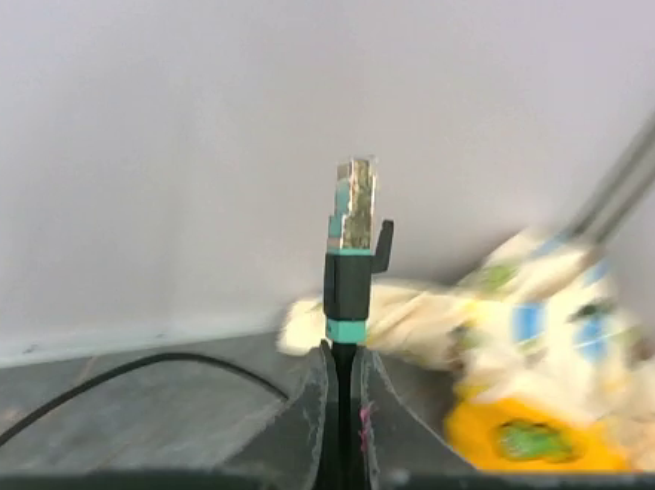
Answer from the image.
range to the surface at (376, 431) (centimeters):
9
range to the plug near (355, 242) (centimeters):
13
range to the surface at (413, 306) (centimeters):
49
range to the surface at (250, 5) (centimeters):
32
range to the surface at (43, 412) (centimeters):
46
